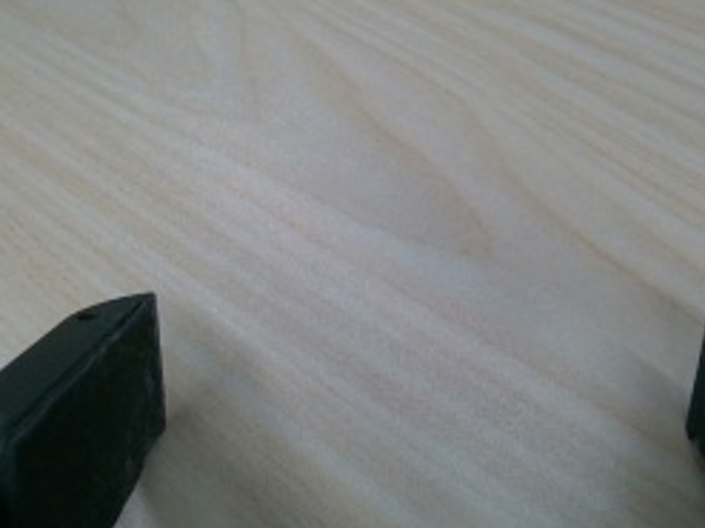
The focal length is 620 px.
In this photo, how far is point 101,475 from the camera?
0.225ft

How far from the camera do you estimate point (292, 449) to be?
0.320 ft

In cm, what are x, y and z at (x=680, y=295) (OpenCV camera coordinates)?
(5.9, 0.6, 11.0)

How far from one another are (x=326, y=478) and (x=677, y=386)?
6.0 centimetres

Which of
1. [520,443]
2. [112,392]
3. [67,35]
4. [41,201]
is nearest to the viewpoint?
[112,392]

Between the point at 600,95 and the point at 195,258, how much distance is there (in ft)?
0.302

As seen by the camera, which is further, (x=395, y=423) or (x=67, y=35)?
(x=67, y=35)

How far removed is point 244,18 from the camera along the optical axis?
0.486 feet

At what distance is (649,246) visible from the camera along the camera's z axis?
115 millimetres

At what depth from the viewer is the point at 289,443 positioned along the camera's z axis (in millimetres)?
98

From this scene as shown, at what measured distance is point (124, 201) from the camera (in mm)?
122

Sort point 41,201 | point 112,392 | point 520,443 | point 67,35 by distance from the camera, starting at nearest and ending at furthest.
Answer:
point 112,392 → point 520,443 → point 41,201 → point 67,35

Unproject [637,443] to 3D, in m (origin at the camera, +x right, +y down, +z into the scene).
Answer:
(0.045, 0.029, 0.097)

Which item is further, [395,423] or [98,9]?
[98,9]

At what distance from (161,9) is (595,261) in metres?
0.114

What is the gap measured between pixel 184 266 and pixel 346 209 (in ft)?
0.106

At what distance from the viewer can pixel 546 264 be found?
113 mm

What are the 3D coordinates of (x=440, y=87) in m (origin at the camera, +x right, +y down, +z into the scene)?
(0.019, -0.039, 0.136)

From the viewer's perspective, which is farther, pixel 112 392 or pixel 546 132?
pixel 546 132

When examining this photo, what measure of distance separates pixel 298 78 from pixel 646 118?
0.247 feet

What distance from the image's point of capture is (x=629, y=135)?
128mm

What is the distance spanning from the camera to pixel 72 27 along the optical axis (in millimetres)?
147
